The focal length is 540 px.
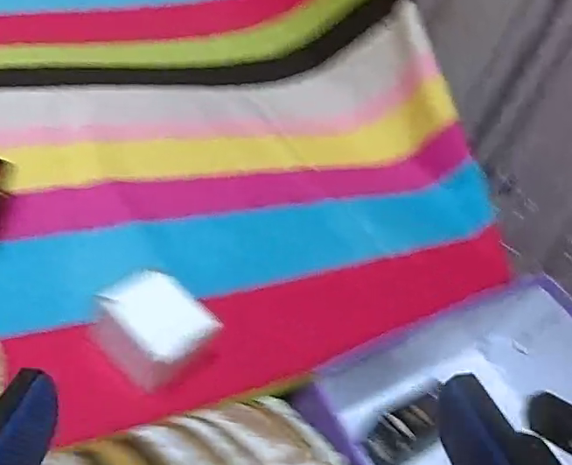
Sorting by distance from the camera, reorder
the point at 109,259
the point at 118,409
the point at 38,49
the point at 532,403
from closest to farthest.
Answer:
the point at 532,403, the point at 118,409, the point at 109,259, the point at 38,49

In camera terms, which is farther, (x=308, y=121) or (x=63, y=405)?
(x=308, y=121)

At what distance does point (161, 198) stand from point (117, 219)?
40 millimetres

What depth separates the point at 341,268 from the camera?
37.9 centimetres

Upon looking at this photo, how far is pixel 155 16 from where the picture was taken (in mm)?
555

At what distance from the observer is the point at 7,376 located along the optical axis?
0.731 ft

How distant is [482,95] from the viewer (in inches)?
42.59

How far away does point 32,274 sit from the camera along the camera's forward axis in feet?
0.890

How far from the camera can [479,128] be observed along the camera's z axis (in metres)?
1.114

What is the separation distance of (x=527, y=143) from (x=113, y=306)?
102.3 cm

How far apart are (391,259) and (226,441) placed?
0.233 metres

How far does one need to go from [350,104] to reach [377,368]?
0.293 metres

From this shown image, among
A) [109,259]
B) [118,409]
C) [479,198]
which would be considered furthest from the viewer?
[479,198]

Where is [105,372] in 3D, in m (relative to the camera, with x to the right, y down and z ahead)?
(-0.088, 0.069, 0.248)

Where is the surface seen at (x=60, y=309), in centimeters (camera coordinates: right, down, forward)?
(-11.8, 4.1, 26.3)

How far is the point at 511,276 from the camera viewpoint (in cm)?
46.5

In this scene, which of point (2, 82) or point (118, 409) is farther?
point (2, 82)

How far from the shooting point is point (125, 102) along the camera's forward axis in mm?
430

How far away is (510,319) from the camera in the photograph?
499mm

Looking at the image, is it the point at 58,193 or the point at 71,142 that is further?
the point at 71,142

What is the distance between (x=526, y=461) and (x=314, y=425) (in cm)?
21.2

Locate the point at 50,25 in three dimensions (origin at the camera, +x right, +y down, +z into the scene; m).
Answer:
(-0.236, -0.210, 0.480)

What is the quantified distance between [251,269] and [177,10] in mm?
375
